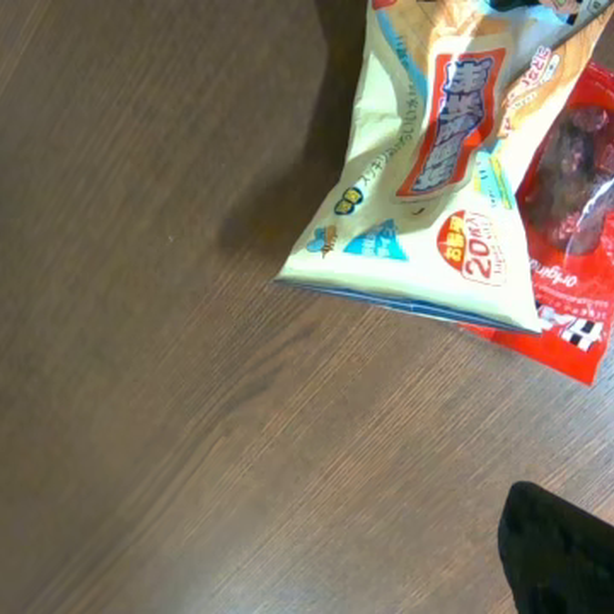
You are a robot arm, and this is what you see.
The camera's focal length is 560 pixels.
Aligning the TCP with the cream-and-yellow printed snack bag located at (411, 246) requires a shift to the right.
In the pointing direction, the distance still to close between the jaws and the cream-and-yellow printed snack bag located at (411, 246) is 189 millimetres.
